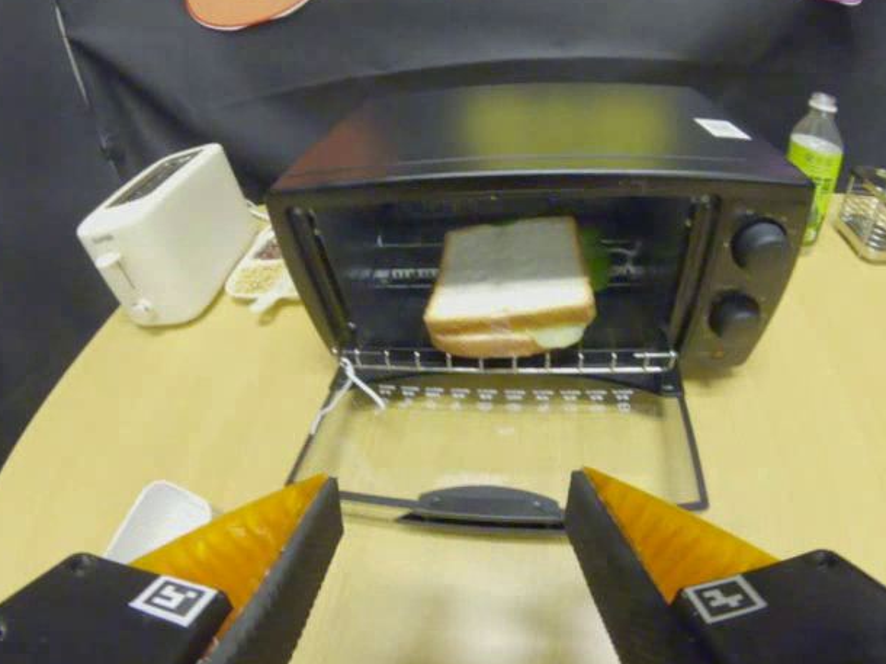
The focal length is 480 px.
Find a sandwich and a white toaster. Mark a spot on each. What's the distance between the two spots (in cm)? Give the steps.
Sandwich: pixel (514, 288), depth ≈ 28.3 cm
White toaster: pixel (164, 234), depth ≈ 40.8 cm
Offset across the image ≈ 33.5 cm
Depth offset = 40.8 − 28.3 = 12.5 cm
Straight-line distance = √(offset across the image² + depth offset²) = √(33.5² + 12.5²) = 35.8 cm
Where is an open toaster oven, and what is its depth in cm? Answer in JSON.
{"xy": [542, 134], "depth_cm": 27.2}
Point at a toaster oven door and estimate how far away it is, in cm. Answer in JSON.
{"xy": [503, 442], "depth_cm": 31.7}
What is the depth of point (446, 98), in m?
0.371
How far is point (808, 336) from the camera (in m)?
0.336
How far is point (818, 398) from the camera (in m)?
0.287
